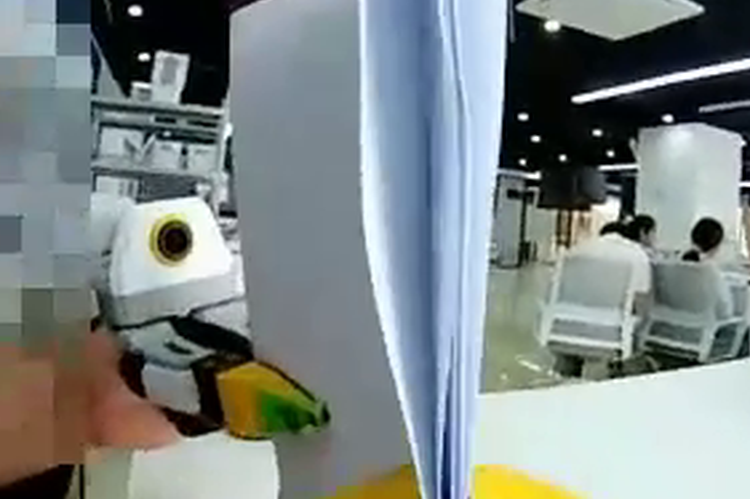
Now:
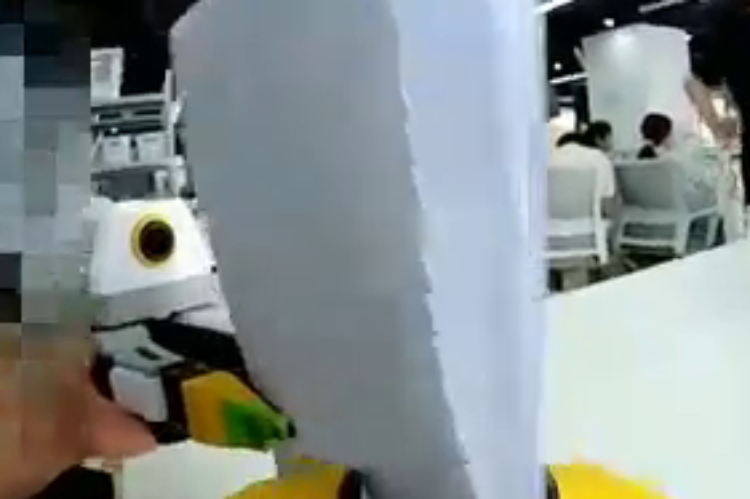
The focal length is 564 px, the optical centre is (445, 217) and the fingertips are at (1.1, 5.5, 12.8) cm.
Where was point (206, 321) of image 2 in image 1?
[223, 318]
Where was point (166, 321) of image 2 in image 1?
[188, 318]
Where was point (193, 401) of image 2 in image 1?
[227, 393]
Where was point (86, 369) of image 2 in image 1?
[121, 367]
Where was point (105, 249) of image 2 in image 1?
[125, 248]
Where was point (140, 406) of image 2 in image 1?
[170, 401]
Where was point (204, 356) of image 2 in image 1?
[234, 349]
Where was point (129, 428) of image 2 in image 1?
[150, 421]
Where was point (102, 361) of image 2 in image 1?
[131, 357]
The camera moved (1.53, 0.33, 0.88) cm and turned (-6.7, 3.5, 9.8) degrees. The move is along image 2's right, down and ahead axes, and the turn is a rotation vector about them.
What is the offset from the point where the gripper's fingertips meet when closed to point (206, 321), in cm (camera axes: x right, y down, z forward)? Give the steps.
Match in image 1: (223, 318)
Lens distortion: too large to triangulate
Depth by eye ≈ 26.2 cm
Right of the camera ≈ -12.0 cm
Down from the camera ≈ 5.2 cm
From the fingertips = (right, down, depth) − fingertips = (-12.0, 5.2, 26.2) − (1.1, 5.5, 12.8) = (-13.1, -0.3, 13.4) cm
Between the fingers? no
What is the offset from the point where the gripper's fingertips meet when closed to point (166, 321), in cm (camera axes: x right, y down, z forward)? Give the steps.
Match in image 1: (188, 318)
Lens distortion: too large to triangulate
Depth by eye ≈ 25.4 cm
Right of the camera ≈ -13.9 cm
Down from the camera ≈ 5.2 cm
From the fingertips = (right, down, depth) − fingertips = (-13.9, 5.2, 25.4) − (1.1, 5.5, 12.8) = (-15.0, -0.3, 12.6) cm
Between the fingers? no
